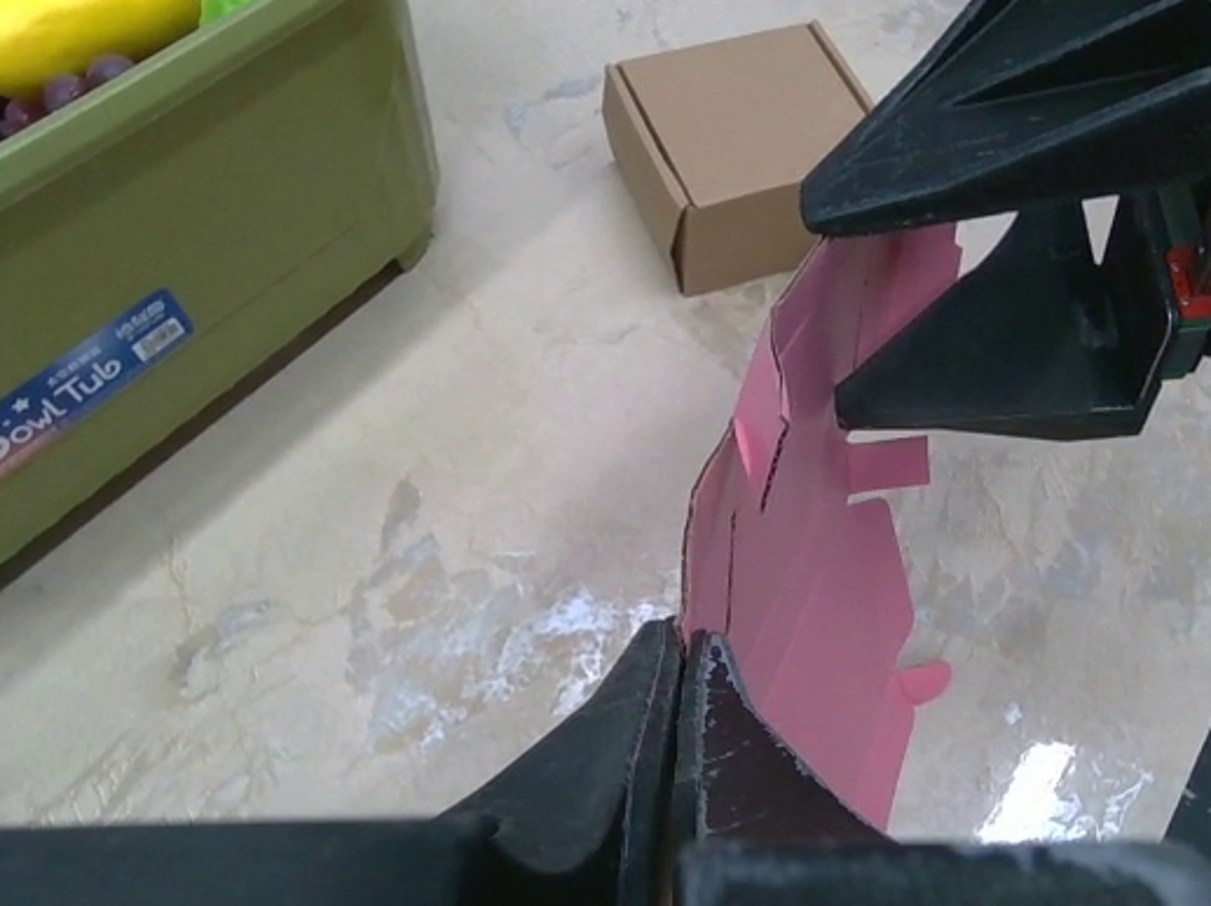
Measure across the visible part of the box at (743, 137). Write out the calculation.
Real span ≈ 11.5 cm
Opposite edges: (720, 42), (777, 272)
Span in the image = √((777 − 720)² + (272 − 42)²) = 237 px
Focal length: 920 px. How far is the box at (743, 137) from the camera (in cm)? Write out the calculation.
Depth = focal length × real span / span in the image = 920 × 11.5 / 237 = 44.6 cm
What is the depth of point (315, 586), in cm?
37.0
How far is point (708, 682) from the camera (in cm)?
11.4
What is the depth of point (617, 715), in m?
0.102
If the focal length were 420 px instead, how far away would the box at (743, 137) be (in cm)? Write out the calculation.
Depth = focal length × real span / span in the image = 420 × 11.5 / 237 = 20.4 cm
